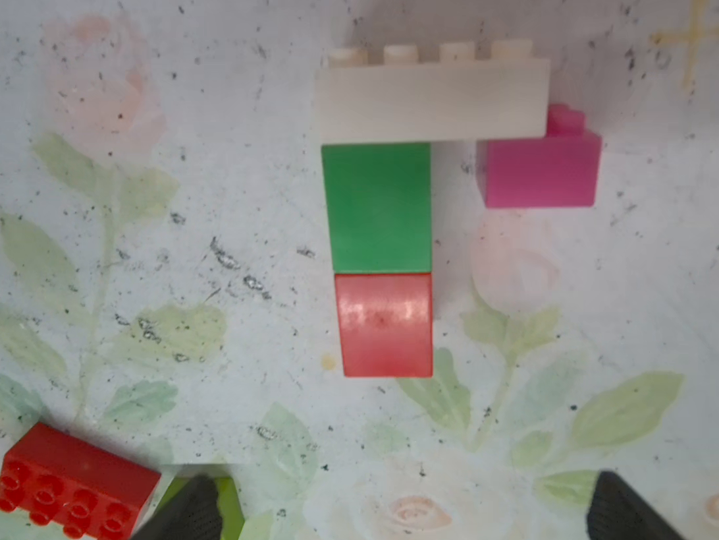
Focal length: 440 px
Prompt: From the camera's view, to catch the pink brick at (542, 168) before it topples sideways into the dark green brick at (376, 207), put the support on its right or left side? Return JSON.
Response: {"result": "left"}

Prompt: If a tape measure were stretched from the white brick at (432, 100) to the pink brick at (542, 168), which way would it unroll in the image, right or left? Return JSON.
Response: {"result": "right"}

